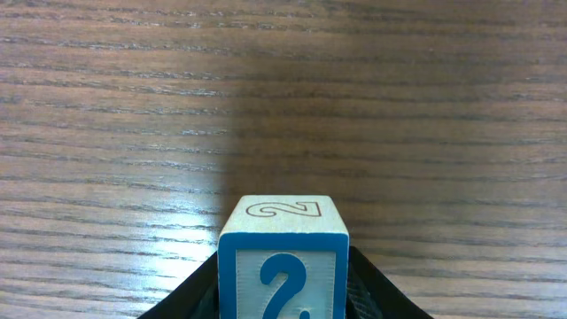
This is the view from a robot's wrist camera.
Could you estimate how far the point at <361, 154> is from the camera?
93 mm

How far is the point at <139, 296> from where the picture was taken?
101 mm

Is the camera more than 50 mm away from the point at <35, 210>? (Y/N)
Y

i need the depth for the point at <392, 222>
96 mm

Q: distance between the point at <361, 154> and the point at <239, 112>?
41 mm

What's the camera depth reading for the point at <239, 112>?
92 mm

